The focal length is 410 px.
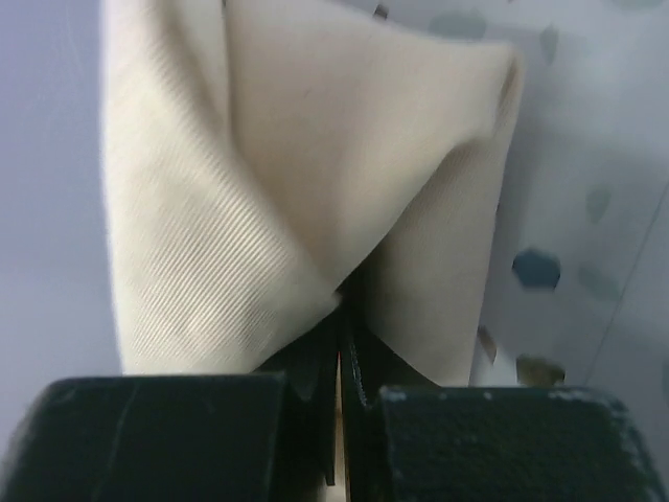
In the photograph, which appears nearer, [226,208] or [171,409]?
[171,409]

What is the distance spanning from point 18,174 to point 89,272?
0.172 metres

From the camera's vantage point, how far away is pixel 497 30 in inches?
3.72

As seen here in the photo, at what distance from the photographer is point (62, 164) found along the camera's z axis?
55.1 centimetres

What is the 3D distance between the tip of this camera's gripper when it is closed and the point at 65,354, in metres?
0.719

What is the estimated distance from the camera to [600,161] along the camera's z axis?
83 mm

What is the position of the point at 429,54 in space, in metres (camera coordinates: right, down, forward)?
(0.022, -0.052, 0.104)

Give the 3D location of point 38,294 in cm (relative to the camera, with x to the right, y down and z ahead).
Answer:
(-46.4, 5.6, 61.9)

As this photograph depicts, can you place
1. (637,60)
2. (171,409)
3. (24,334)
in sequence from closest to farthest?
(171,409) → (637,60) → (24,334)

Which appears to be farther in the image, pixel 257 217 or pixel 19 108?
pixel 19 108

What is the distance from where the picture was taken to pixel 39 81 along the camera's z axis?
1.630 ft

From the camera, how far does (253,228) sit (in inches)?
3.62

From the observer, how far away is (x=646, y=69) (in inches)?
2.77

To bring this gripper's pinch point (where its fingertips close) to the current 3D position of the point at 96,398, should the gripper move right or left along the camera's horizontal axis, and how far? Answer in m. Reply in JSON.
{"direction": "left", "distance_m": 0.018}

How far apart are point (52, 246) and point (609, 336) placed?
2.302ft

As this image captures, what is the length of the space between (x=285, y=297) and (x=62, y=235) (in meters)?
0.642

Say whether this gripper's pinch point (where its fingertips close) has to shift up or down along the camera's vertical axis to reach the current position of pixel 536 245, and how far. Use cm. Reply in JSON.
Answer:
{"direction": "up", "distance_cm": 2.1}

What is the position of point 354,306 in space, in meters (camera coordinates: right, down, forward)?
(0.004, 0.015, 0.127)

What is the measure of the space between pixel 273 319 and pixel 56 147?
1.958ft

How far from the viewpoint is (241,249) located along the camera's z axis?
9.2 centimetres

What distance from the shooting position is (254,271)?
9.2cm

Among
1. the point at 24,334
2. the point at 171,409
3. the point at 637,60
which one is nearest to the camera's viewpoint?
the point at 171,409

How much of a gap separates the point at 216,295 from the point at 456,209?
0.064 metres

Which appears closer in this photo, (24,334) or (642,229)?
(642,229)

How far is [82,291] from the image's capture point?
0.648m

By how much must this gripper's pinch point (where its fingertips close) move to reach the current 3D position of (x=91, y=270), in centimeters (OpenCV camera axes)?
(-39.3, 0.2, 49.0)

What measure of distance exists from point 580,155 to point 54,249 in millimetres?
700
